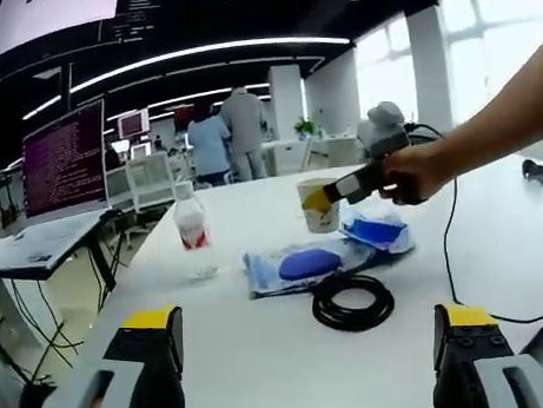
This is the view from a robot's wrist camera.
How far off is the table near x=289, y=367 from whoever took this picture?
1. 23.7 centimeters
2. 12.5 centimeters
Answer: 1
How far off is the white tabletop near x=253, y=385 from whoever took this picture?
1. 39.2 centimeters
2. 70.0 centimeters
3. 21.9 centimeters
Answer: 3
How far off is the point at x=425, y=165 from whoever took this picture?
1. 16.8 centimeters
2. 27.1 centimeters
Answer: 2
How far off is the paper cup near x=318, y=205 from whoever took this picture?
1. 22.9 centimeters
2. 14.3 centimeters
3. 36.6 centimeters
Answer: 3
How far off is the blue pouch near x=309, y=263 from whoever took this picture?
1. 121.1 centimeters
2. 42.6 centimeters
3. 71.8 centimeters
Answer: 2
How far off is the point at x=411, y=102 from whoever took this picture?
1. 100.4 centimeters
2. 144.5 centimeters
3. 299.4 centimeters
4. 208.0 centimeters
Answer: 3
